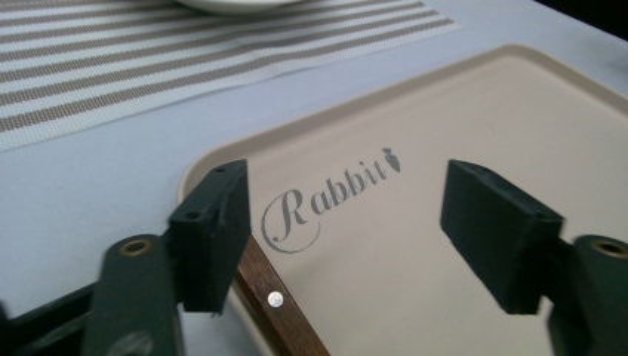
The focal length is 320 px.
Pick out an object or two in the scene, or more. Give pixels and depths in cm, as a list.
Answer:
- brown wooden handle [277, 304]: 12.1 cm

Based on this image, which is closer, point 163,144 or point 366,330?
point 366,330

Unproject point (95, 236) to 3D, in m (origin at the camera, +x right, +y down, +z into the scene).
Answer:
(-0.096, 0.026, 0.140)

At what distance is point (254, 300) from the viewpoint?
0.12 meters

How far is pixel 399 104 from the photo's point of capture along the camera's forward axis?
242 mm

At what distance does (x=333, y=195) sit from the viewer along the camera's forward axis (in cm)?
17.5

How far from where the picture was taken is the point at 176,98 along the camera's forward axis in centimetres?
20.8

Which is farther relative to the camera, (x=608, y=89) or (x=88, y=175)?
(x=608, y=89)

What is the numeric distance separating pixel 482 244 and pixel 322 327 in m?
0.08

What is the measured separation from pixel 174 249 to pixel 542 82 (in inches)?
14.44

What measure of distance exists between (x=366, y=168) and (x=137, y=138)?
0.13 m

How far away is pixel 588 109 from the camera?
292mm

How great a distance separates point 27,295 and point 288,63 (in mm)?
214

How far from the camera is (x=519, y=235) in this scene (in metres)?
0.07

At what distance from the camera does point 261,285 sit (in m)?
0.12

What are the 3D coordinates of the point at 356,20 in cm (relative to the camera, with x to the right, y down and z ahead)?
(4.4, -16.5, 33.5)

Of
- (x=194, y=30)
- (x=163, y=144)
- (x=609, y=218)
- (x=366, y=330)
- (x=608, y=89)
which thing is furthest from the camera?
(x=608, y=89)

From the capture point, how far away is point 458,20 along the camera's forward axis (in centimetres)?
39.3
